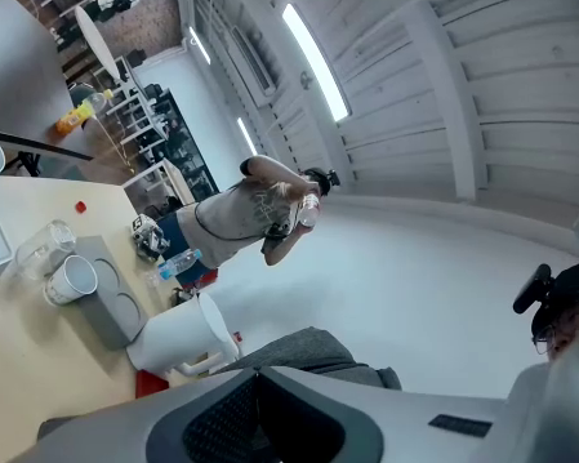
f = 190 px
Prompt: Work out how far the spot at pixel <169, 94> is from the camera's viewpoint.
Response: 398cm.

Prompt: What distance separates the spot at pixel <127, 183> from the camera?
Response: 228cm.

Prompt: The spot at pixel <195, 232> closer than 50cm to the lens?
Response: No.

